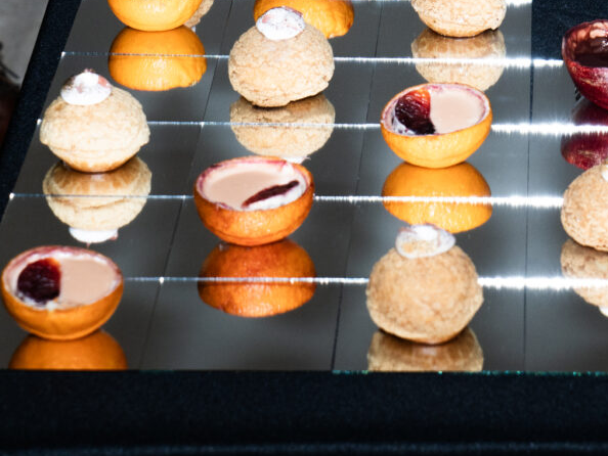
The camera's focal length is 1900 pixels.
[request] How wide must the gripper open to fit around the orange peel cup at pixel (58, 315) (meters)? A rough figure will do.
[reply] 0.06 m.
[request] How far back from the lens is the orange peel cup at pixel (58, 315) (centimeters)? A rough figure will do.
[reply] 106 cm.
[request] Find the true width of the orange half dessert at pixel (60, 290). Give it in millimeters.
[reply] 68 mm.
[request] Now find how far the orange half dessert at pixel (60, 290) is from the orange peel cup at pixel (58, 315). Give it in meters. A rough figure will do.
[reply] 0.02 m.
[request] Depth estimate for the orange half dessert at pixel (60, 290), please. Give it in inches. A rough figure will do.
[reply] 42 in.
